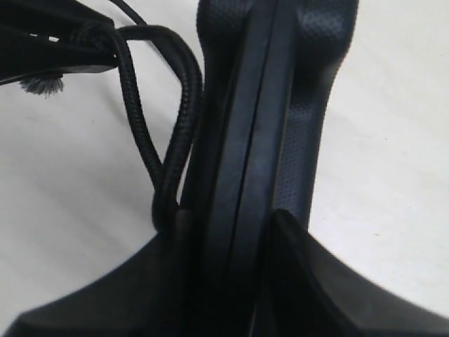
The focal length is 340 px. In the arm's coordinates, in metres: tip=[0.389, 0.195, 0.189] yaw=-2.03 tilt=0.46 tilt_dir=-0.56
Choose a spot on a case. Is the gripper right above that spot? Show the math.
Case: at (259, 105)
Spot straight below the gripper: (227, 250)
Offset right in the image ≈ 0.007 m
Offset up in the image ≈ 0.047 m
Image right, in the arm's axes = (cos(yaw), sin(yaw)) = (cos(-2.03), sin(-2.03)) = (-0.443, -0.896)
Image up, in the arm's axes = (-sin(yaw), cos(yaw)) = (0.896, -0.443)
Move = offset right · image right + offset up · image up = 0.007 · (-0.443, -0.896) + 0.047 · (0.896, -0.443) = (0.039, -0.027) m
Goal = tip + move = (0.389, 0.195) + (0.039, -0.027) = (0.428, 0.168) m
Distance to move = √(0.039² + (-0.027)²) = 0.047 m
Lined up (within 0.02 m)? 0.047 ≥ 0.02, so no
